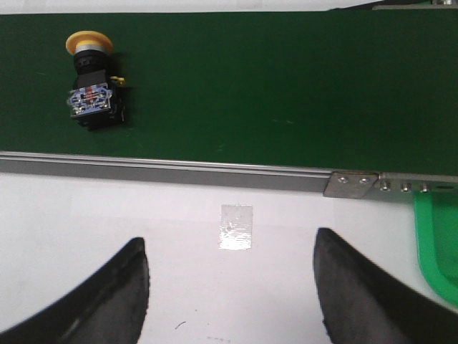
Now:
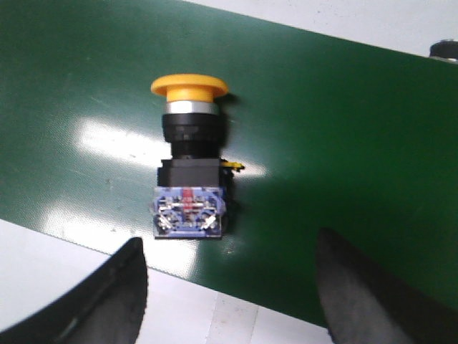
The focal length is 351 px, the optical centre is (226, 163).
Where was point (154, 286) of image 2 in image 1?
[174, 217]
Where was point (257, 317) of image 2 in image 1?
[254, 221]
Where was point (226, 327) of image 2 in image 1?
[233, 234]
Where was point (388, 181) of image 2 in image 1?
[309, 79]
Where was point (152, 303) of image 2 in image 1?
[174, 230]
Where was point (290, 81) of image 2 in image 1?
[238, 39]
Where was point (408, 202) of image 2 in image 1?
[323, 87]
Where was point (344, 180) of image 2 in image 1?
[282, 84]
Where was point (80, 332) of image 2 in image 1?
on the gripper
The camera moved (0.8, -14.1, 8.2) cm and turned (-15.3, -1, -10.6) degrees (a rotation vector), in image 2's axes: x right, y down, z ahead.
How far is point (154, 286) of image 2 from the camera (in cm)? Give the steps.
Same point in image 1: (174, 217)
Lens distortion: small
With the camera's turn undone = (174, 217) rotated by (15.3, 1, 10.6) degrees = (180, 113)
Disparity in y = 113 − 286 = -173 px
Pixels from centre = 113 − 163 = -50 px
Depth = (focal length × move down − pixels from centre × move ahead) ÷ disparity = (351 × (-14.1) − (-50) × 8.2) ÷ (-173) = (-4949.1 − (-410)) ÷ (-173) = -4539.1 ÷ (-173) = 26.2 cm
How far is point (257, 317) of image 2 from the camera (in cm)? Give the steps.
Same point in image 1: (254, 221)
Lens distortion: small
With the camera's turn undone = (254, 221) rotated by (15.3, 1, 10.6) degrees = (257, 132)
Disparity in y = 132 − 317 = -185 px
Pixels from centre = 132 − 163 = -31 px
Depth = (focal length × move down − pixels from centre × move ahead) ÷ disparity = (351 × (-14.1) − (-31) × 8.2) ÷ (-185) = (-4949.1 − (-254.2)) ÷ (-185) = -4694.9 ÷ (-185) = 25.4 cm
